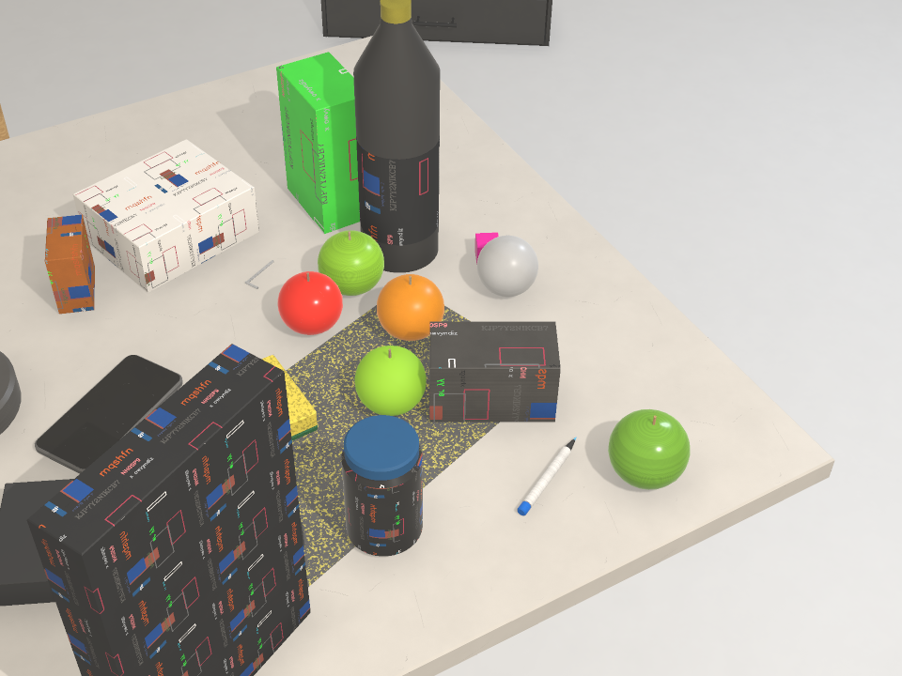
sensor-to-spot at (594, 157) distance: 9.0 feet
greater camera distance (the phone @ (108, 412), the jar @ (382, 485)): the phone
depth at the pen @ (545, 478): 3.9 feet
